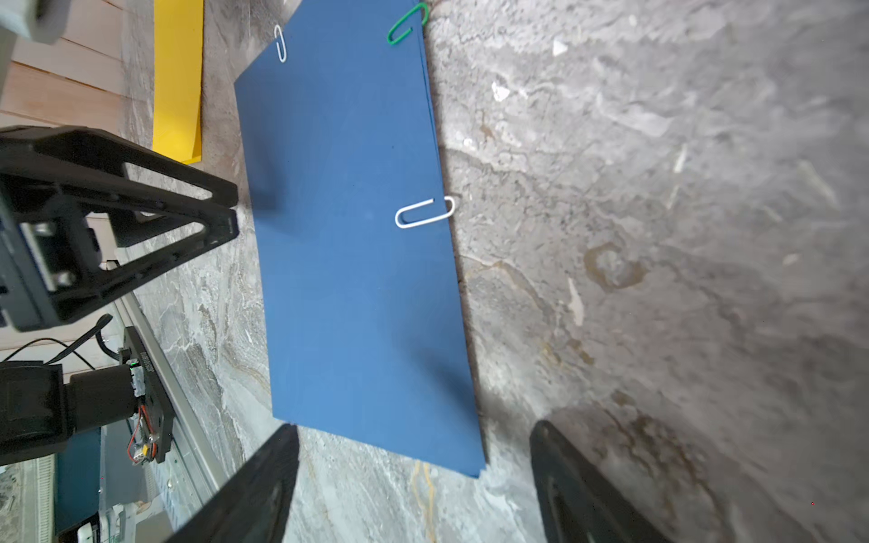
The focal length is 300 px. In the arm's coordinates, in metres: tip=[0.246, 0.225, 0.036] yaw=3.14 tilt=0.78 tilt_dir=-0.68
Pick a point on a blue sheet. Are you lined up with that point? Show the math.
Blue sheet: pixel (360, 281)
Where the gripper would land if it went straight down: (460, 410)
Gap right in the picture ≈ -0.054 m
Gap up in the picture ≈ 0.044 m
Picture right, in the arm's axes = (cos(yaw), sin(yaw)) = (cos(3.14), sin(3.14)) = (-1.000, 0.002)
Picture up, in the arm's axes = (-sin(yaw), cos(yaw)) = (-0.002, -1.000)
Move = gap right × picture right + gap up × picture up = -0.054 × (-1.000, 0.002) + 0.044 × (-0.002, -1.000) = (0.054, -0.044) m
New position = tip + move = (0.246, 0.225) + (0.054, -0.044) = (0.300, 0.181) m
Length of the move = √(0.054² + (-0.044)²) = 0.070 m
Lined up (within 0.02 m)? 0.070 ≥ 0.02, so no
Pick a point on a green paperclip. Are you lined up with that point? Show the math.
Green paperclip: pixel (403, 19)
Where the gripper would land if it went straight down: (460, 410)
Gap right in the picture ≈ -0.026 m
Gap up in the picture ≈ 0.147 m
Picture right, in the arm's axes = (cos(yaw), sin(yaw)) = (cos(3.14), sin(3.14)) = (-1.000, 0.002)
Picture up, in the arm's axes = (-sin(yaw), cos(yaw)) = (-0.002, -1.000)
Move = gap right × picture right + gap up × picture up = -0.026 × (-1.000, 0.002) + 0.147 × (-0.002, -1.000) = (0.026, -0.147) m
New position = tip + move = (0.246, 0.225) + (0.026, -0.147) = (0.272, 0.078) m
Length of the move = √(0.026² + (-0.147)²) = 0.149 m
Lined up (within 0.02 m)? 0.149 ≥ 0.02, so no
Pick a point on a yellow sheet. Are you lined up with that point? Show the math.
Yellow sheet: pixel (185, 87)
Where the gripper would land if it went straight down: (460, 410)
Gap right in the picture ≈ -0.292 m
Gap up in the picture ≈ 0.207 m
Picture right, in the arm's axes = (cos(yaw), sin(yaw)) = (cos(3.14), sin(3.14)) = (-1.000, 0.002)
Picture up, in the arm's axes = (-sin(yaw), cos(yaw)) = (-0.002, -1.000)
Move = gap right × picture right + gap up × picture up = -0.292 × (-1.000, 0.002) + 0.207 × (-0.002, -1.000) = (0.292, -0.208) m
New position = tip + move = (0.246, 0.225) + (0.292, -0.208) = (0.538, 0.017) m
Length of the move = √(0.292² + (-0.208)²) = 0.359 m
Lined up (within 0.02 m)? 0.359 ≥ 0.02, so no
